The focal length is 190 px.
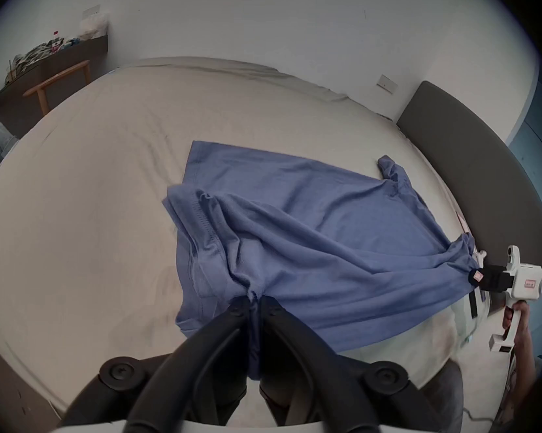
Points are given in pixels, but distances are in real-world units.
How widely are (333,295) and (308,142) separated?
35.6cm

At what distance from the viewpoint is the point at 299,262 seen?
202 mm

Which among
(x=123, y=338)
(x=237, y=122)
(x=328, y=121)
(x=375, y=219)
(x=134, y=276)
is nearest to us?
(x=123, y=338)

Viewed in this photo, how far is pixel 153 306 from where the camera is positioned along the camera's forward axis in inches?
5.71

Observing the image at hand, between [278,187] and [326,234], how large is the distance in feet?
0.318

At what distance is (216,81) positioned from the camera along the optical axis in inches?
21.75

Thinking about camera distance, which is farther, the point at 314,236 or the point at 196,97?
the point at 196,97

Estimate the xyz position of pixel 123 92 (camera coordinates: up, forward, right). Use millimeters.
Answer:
(414, 383, -467)

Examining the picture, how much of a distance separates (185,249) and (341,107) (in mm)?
957

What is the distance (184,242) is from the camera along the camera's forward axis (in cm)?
19.1

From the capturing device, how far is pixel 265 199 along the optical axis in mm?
254

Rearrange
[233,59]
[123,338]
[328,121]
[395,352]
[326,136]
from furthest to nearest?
[233,59] → [328,121] → [326,136] → [395,352] → [123,338]

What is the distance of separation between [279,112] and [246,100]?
0.110 metres

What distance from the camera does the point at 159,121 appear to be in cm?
31.9

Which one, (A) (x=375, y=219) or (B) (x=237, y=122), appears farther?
(B) (x=237, y=122)

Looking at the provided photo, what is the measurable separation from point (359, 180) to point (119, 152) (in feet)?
1.574

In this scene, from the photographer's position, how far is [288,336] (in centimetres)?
6.7

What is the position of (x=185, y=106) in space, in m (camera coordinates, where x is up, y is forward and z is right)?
(0.279, 0.381, -0.207)

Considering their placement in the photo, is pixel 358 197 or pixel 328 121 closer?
pixel 358 197

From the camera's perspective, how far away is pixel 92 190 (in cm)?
18.7

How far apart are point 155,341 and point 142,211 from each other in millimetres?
155

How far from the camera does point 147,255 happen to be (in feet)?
0.564

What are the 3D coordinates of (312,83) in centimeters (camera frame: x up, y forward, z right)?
(86.2, 99.3, 28.5)
